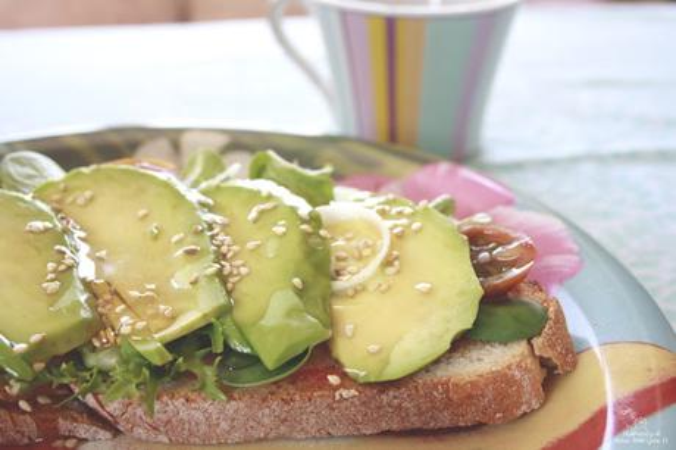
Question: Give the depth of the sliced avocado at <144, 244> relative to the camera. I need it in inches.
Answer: From where the picture was taken, the sliced avocado at <144, 244> is about 13.2 inches away.

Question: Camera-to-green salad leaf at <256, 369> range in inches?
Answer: The camera depth at the green salad leaf at <256, 369> is 12.4 inches.

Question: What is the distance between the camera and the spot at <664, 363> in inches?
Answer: The spot at <664, 363> has a depth from the camera of 12.3 inches.

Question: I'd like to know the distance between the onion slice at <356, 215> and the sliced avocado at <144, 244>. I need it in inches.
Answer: The real-world distance between the onion slice at <356, 215> and the sliced avocado at <144, 244> is approximately 2.2 inches.

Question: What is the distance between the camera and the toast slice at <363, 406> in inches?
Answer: From the viewpoint of this photo, the toast slice at <363, 406> is 12.5 inches away.

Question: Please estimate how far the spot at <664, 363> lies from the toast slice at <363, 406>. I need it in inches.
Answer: Measured point to point, the spot at <664, 363> and the toast slice at <363, 406> are 2.9 inches apart.

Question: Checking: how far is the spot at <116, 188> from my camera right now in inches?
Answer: The z-distance from the camera to the spot at <116, 188> is 13.8 inches.

